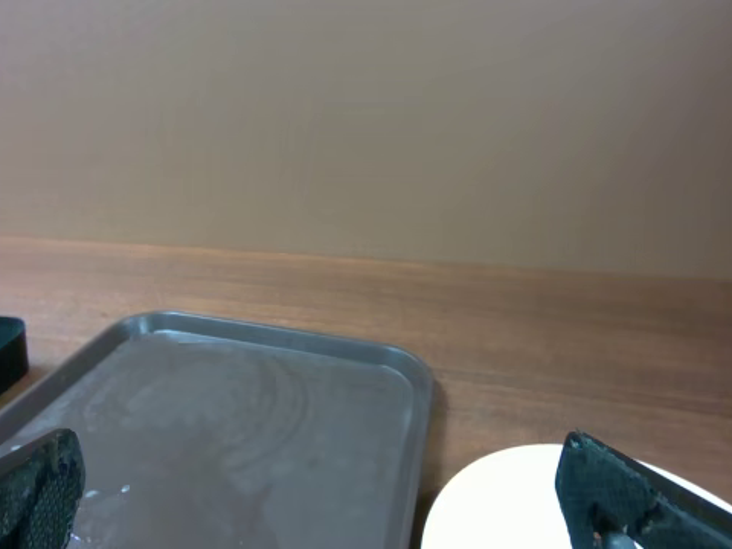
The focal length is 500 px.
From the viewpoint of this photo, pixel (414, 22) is 512 mm away.
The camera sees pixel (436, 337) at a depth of 478 mm.
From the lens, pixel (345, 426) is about 360 mm away.
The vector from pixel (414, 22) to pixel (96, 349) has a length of 445 mm.
